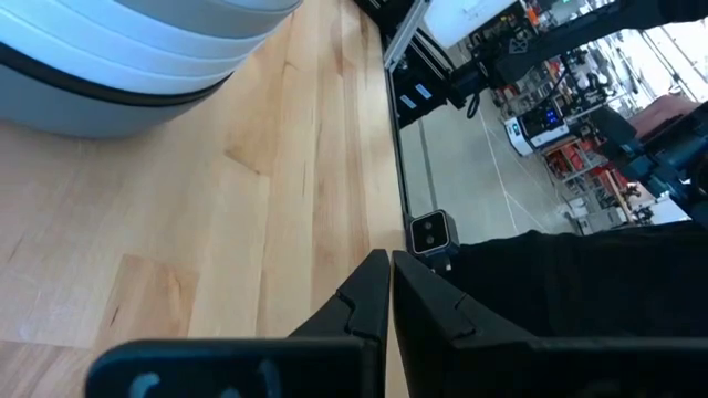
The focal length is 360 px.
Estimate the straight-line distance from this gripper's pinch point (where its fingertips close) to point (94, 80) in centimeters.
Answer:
14.7

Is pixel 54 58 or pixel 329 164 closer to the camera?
pixel 54 58

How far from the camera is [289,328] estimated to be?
0.842 feet

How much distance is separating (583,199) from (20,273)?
4.450m

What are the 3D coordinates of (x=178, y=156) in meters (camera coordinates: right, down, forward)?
(-0.121, -0.031, 0.240)

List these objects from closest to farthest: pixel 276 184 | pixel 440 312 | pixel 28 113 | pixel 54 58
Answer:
1. pixel 440 312
2. pixel 54 58
3. pixel 28 113
4. pixel 276 184

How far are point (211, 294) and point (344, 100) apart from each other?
0.976ft

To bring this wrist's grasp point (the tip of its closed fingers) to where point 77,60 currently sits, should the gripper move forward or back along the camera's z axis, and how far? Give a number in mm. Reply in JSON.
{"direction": "forward", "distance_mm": 31}

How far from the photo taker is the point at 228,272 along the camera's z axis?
0.237m

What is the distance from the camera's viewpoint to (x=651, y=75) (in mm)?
3316

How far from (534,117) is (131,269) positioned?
405.7 centimetres

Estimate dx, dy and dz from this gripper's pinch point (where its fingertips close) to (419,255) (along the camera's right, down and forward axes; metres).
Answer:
(0.063, 0.043, 0.308)

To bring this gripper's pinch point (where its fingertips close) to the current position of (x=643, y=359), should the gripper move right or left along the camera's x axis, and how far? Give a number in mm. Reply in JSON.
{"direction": "right", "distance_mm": 18}

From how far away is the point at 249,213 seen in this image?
0.876 feet

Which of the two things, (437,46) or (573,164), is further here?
(573,164)

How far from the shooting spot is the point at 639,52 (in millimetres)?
3383

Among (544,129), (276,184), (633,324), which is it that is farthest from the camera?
(544,129)

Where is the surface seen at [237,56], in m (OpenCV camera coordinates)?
(-0.061, -0.074, 0.182)

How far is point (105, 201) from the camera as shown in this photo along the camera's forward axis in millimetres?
196

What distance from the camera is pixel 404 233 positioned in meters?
0.432

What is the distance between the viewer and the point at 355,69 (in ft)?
1.636

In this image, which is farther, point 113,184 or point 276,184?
point 276,184

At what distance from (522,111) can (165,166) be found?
4.070m

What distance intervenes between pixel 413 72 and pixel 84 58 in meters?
0.683

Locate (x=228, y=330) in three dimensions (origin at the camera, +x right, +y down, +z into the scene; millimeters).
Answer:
(-81, 80, 223)

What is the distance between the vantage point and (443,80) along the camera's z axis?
772mm

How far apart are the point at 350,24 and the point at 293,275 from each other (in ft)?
1.385
